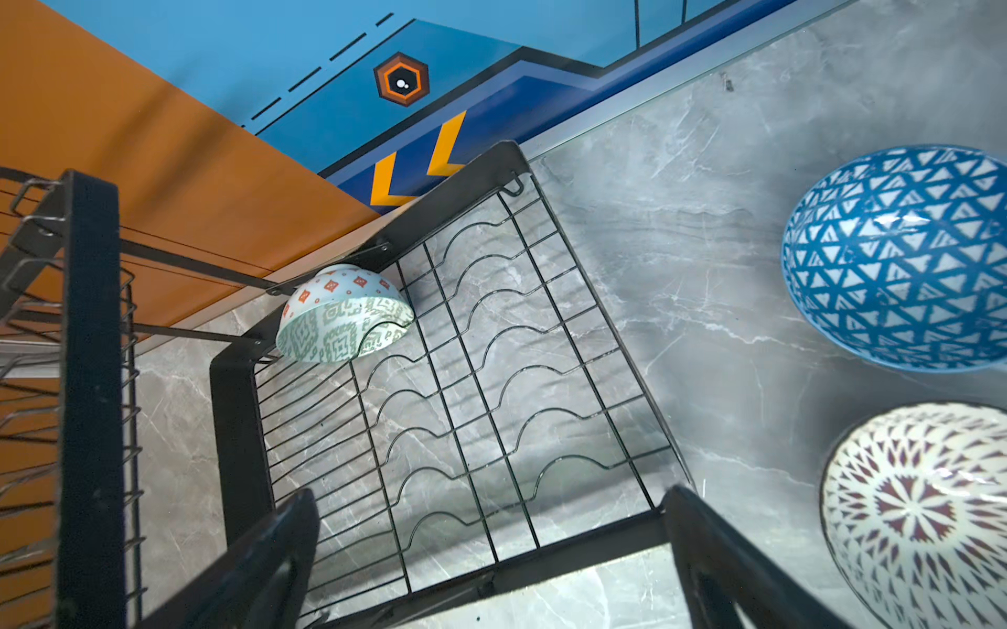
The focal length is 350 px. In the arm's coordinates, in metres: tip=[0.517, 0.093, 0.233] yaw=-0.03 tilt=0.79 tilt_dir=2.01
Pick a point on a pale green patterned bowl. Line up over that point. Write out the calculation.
Pale green patterned bowl: pixel (337, 297)
Where the gripper would land: (597, 425)
Error right in the picture ≈ -0.180 m
Error up in the picture ≈ 0.096 m
Picture right, in the arm's axes = (cos(yaw), sin(yaw)) = (cos(-0.03), sin(-0.03)) = (1.000, -0.030)
Picture up, in the arm's axes = (-sin(yaw), cos(yaw)) = (0.030, 1.000)
Move = error right × picture right + error up × picture up = -0.180 × (1.000, -0.030) + 0.096 × (0.030, 1.000) = (-0.177, 0.101) m
Target = tip + move = (0.517, 0.093) + (-0.177, 0.101) = (0.340, 0.194) m
Distance to move = √((-0.177)² + 0.101²) = 0.204 m
Lined up before the move (within 0.02 m)? 0.204 ≥ 0.02, so no
